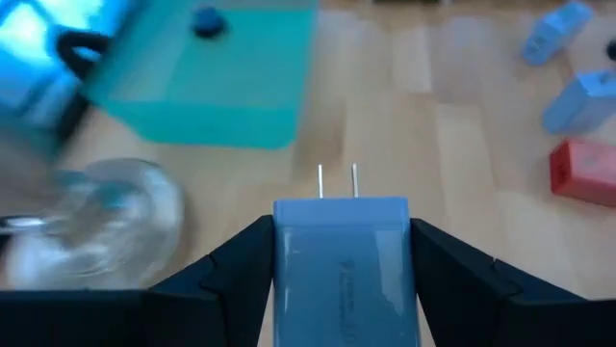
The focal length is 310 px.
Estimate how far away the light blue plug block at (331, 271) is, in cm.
9.3
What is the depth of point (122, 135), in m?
0.336
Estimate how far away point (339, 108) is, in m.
0.338
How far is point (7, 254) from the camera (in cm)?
27.2
